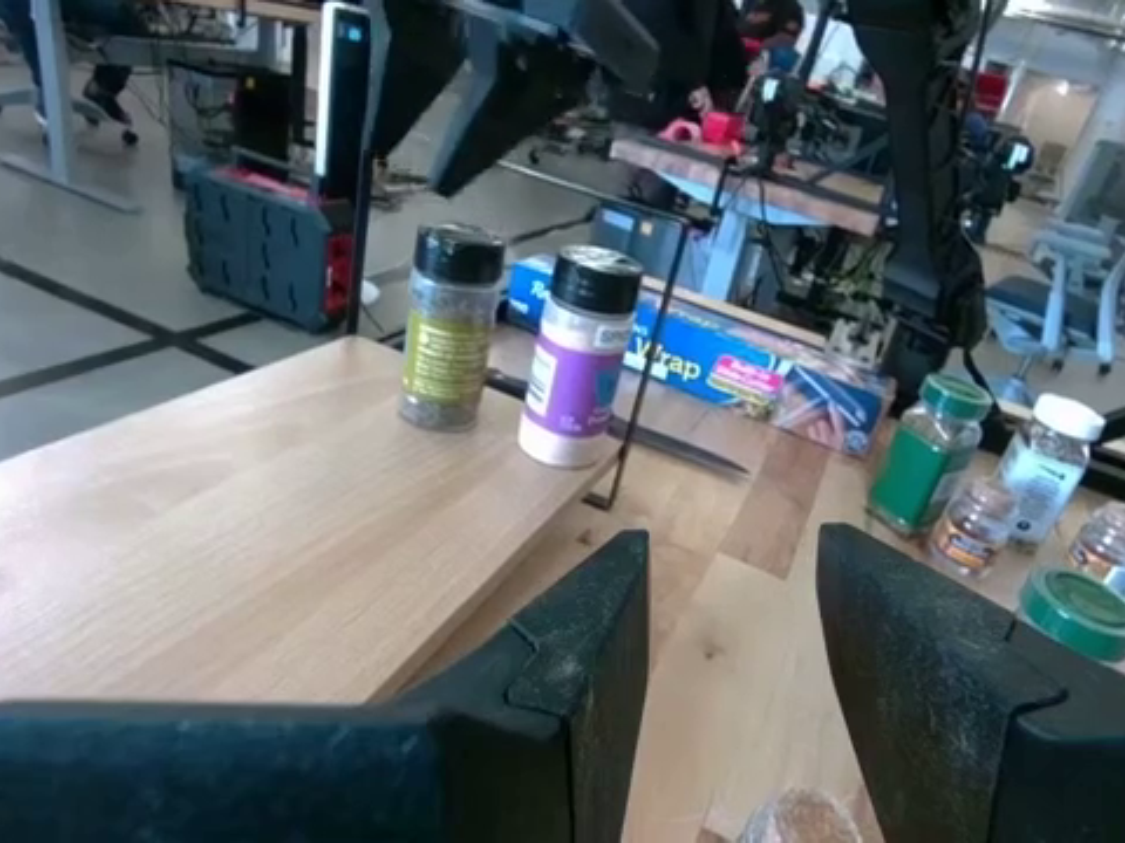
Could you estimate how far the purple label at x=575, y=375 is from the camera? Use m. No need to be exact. It's roughly 0.38 meters from the lens.
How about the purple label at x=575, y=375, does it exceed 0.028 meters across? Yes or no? Yes.
